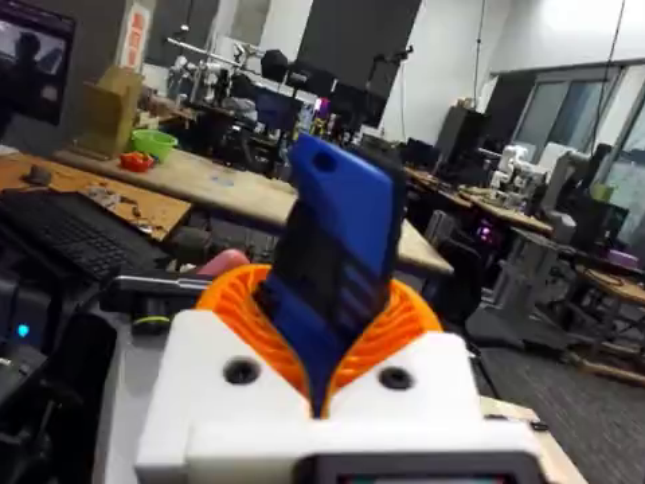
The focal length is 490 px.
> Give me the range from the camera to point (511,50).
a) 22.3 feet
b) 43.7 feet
a
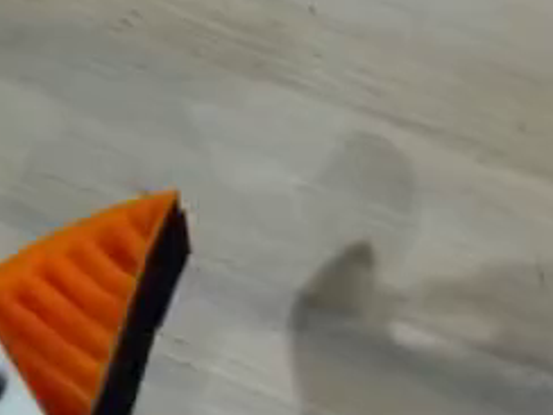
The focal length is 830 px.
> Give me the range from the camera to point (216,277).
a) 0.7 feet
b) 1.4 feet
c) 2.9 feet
b
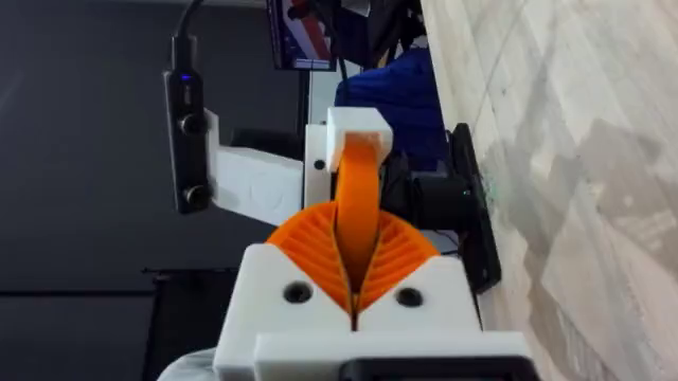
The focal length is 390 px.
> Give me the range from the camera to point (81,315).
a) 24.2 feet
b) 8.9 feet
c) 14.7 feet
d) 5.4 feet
d
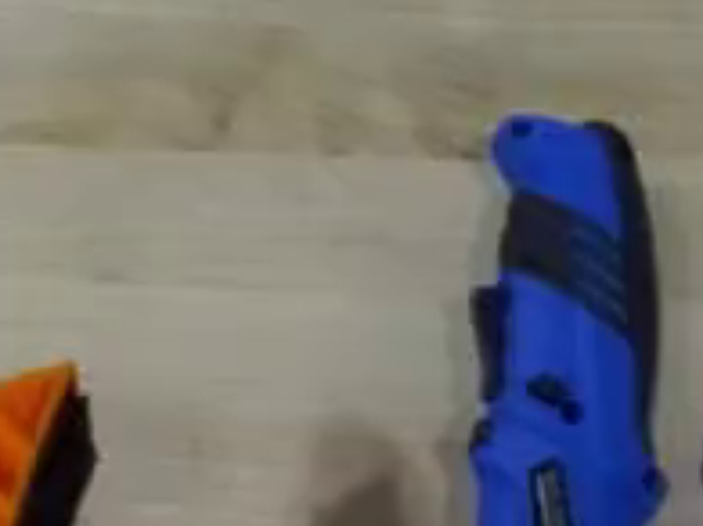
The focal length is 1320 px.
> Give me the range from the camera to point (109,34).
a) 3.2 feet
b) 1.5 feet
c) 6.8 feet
b
